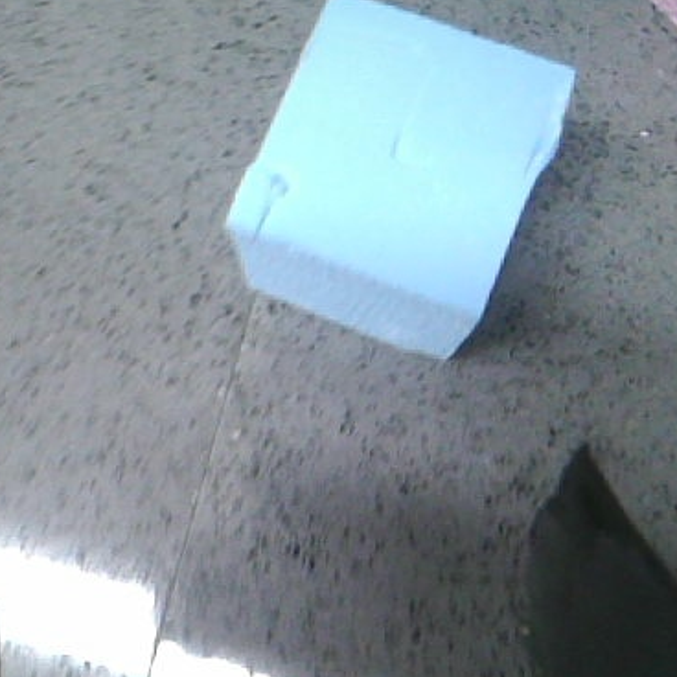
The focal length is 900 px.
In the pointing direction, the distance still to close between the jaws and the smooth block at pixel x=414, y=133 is 108 mm.
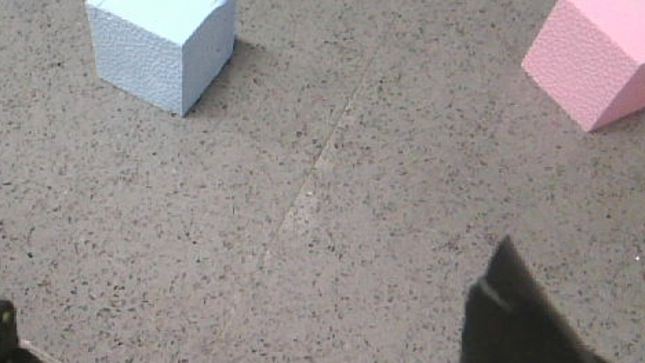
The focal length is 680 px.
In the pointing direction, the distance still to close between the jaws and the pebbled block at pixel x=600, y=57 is 278 mm.
